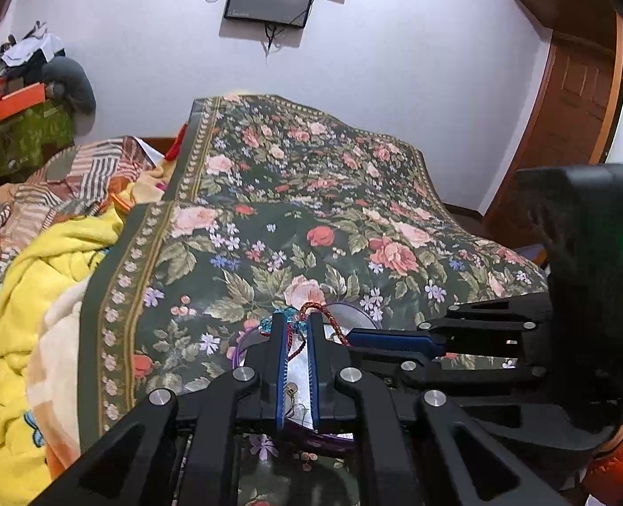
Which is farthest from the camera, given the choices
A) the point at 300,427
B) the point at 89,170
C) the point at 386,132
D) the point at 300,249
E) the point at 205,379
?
the point at 386,132

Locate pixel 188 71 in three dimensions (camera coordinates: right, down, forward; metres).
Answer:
(-0.617, -0.935, 1.060)

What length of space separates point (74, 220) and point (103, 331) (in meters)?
0.23

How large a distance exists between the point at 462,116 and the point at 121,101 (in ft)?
7.07

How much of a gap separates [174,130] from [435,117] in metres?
1.61

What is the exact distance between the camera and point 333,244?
26.6 cm

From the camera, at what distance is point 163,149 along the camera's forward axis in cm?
75.3

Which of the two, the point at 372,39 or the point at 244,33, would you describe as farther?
the point at 372,39

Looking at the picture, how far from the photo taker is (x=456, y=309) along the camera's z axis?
0.489 ft

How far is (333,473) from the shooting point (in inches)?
4.82

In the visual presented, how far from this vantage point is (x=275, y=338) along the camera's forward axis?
0.10 meters

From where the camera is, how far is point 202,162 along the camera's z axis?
0.46m

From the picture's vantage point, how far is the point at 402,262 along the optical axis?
26.8 centimetres

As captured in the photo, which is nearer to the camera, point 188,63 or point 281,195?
point 281,195

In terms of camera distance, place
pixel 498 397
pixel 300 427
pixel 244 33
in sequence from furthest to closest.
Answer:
1. pixel 244 33
2. pixel 300 427
3. pixel 498 397

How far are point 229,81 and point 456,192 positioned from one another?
1.87m

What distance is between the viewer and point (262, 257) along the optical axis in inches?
9.65

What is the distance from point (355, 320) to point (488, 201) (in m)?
2.47

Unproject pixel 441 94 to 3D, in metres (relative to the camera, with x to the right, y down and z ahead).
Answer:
(0.853, -1.019, 1.399)

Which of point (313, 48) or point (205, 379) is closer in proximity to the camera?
point (205, 379)

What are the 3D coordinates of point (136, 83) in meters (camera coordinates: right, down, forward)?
(-0.911, -0.897, 1.000)

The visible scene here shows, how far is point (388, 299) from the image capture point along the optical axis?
9.40 inches

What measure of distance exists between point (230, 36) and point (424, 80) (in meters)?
1.14
